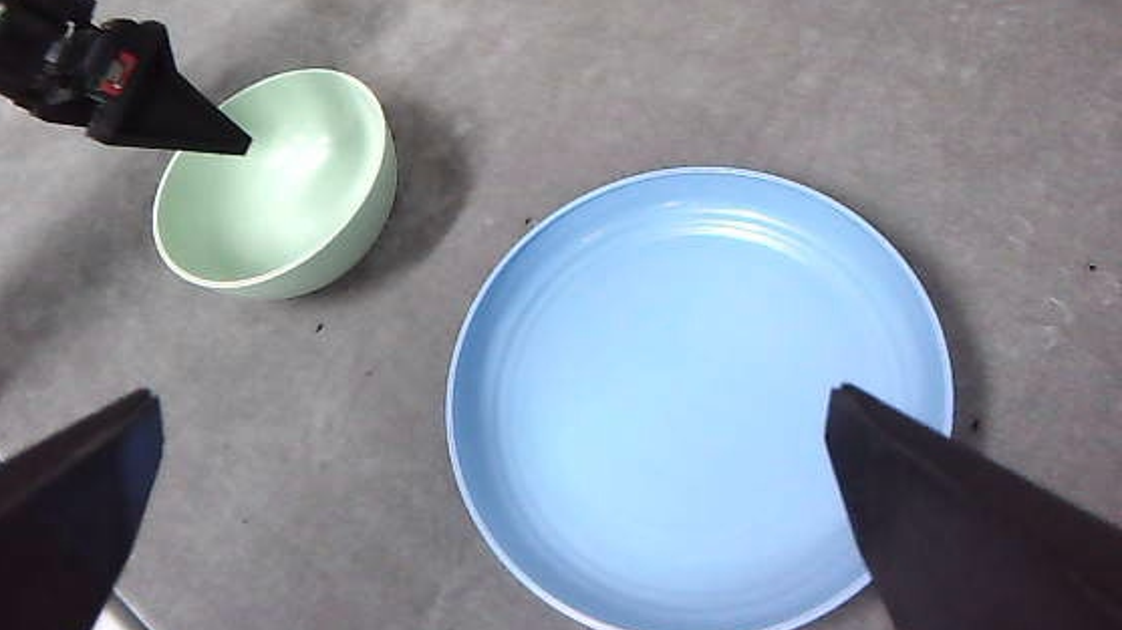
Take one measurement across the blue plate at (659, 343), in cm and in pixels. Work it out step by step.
Actual size ≈ 19.9 cm
Edge pixels: (576, 617), (807, 190)
Size in pixels = √((807 − 576)² + (617 − 190)²) = 485 px
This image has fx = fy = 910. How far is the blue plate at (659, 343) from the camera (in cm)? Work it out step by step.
Distance from the camera = focal length × actual size ÷ size in pixels = 910 × 19.9 ÷ 485 = 37.3 cm
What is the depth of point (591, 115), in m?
0.487
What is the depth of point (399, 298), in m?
0.464
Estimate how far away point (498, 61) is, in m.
0.533
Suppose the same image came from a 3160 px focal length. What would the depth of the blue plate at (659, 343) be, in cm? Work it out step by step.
Distance from the camera = focal length × actual size ÷ size in pixels = 3160 × 19.9 ÷ 485 = 129.7 cm
